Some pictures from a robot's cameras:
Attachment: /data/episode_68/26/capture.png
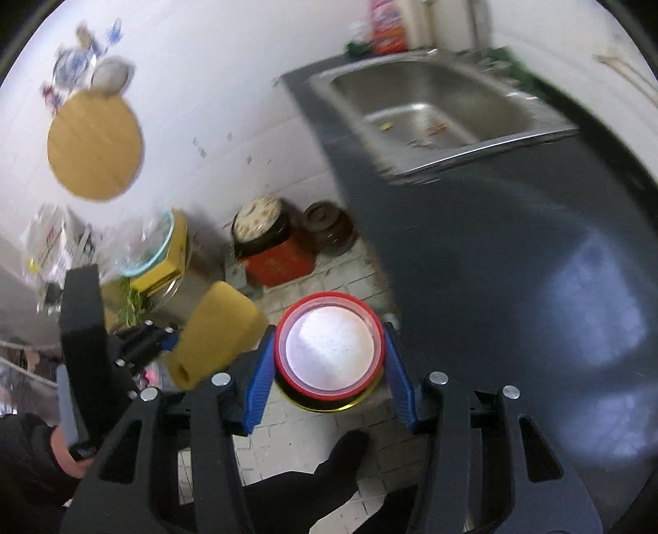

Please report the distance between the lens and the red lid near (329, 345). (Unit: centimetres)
10.9 cm
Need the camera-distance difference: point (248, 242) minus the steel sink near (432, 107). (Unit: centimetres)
38.0 cm
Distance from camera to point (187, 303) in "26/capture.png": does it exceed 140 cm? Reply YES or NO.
NO
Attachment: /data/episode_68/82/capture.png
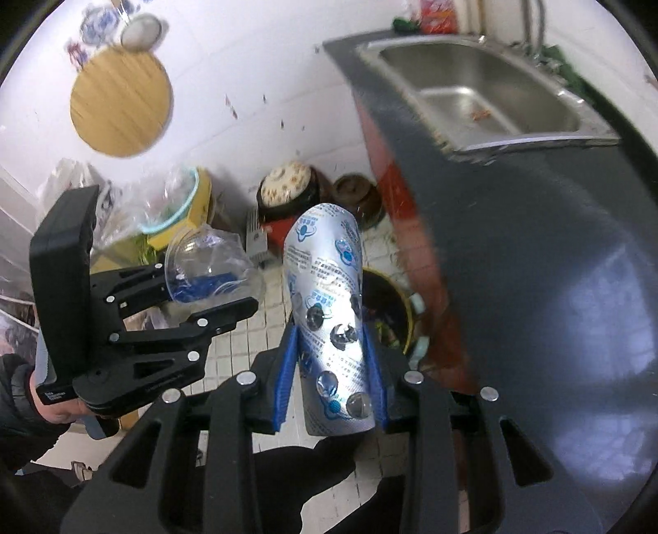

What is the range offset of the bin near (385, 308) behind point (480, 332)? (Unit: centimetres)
46.2 cm
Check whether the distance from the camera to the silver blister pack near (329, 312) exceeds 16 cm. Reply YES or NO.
NO
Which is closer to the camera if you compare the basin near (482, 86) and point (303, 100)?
The basin near (482, 86)
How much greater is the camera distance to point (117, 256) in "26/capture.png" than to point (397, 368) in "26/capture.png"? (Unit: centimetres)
61.5 cm
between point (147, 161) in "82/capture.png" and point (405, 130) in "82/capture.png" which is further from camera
Point (147, 161) in "82/capture.png"
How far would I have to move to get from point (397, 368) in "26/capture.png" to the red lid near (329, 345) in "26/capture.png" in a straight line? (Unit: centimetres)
3.4 cm
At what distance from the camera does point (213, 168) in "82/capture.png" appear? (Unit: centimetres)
95.2 cm
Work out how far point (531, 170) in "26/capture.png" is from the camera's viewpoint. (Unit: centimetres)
22.5 cm
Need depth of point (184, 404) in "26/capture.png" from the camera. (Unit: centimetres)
6.4 cm
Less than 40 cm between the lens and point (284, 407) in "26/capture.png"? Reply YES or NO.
NO
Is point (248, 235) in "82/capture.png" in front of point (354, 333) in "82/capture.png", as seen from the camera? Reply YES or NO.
NO
